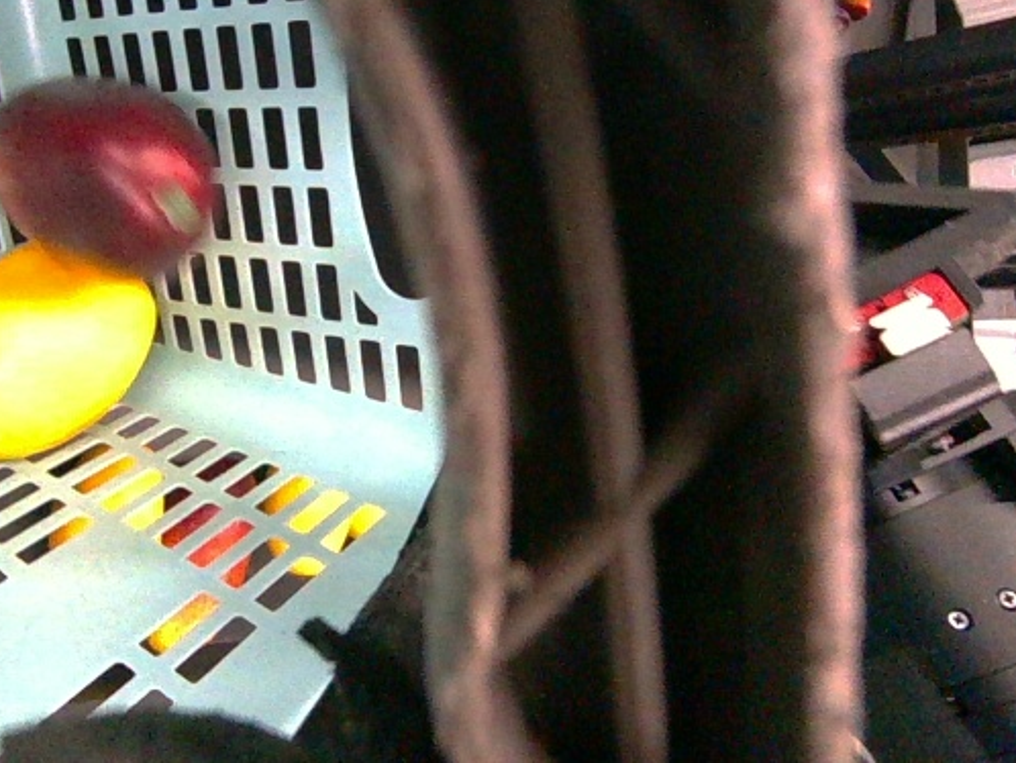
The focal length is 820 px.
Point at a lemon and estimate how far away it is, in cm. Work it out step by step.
Pixel: (43, 345)
Edges: (2, 457), (77, 256)
Span in the image = sqrt((77 - 2)**2 + (457 - 256)**2) = 215 px
Real span ~ 7.4 cm
Distance from the camera = focal length * real span / span in the image = 820 * 7.4 / 215 = 28.2 cm
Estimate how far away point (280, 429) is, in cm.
29.0
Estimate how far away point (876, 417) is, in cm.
15.7
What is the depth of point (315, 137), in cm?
26.5
